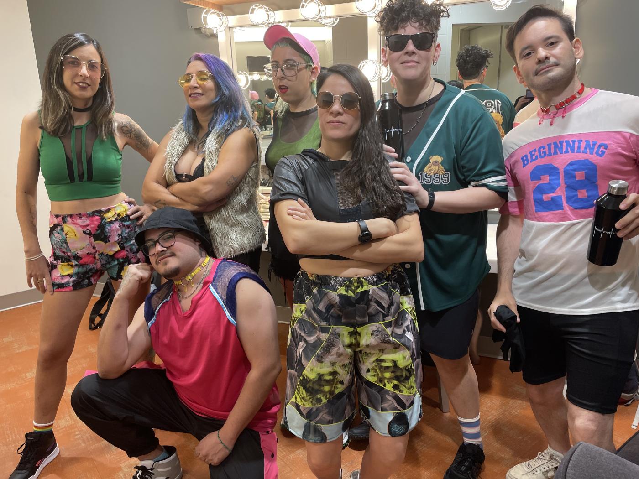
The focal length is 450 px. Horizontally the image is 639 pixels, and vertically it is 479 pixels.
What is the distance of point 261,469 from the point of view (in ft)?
5.26

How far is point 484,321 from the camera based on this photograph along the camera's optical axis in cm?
301

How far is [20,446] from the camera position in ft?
6.70

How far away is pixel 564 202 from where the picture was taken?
1.41 metres

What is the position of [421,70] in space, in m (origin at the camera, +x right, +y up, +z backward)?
(0.35, 0.57, -1.51)

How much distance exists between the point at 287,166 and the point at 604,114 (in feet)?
3.21

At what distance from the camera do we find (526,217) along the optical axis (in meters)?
1.55

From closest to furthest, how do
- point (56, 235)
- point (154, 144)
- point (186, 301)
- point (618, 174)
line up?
point (618, 174) < point (186, 301) < point (56, 235) < point (154, 144)

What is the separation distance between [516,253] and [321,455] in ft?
3.23

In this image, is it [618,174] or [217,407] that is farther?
[217,407]

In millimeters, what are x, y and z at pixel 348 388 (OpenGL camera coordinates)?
(95, -488, -1464)

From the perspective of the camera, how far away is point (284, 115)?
7.20 ft

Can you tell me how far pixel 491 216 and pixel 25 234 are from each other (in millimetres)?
2605

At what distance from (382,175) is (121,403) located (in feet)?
4.28

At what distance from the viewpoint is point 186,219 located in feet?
5.32

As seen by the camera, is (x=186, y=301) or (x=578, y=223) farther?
(x=186, y=301)

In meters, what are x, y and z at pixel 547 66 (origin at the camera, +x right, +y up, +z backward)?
(0.71, 0.54, -1.39)

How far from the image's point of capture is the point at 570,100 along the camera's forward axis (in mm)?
1414

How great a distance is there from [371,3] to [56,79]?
6.05 feet

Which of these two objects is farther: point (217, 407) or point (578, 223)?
point (217, 407)

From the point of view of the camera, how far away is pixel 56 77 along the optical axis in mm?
1884

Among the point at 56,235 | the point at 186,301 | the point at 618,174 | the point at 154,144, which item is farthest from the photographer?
the point at 154,144

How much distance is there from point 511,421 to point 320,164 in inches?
67.8
